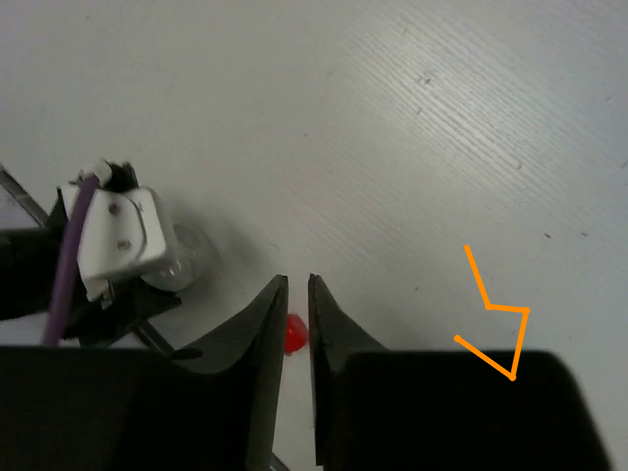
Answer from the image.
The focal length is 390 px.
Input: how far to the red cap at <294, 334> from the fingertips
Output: 17.0cm.
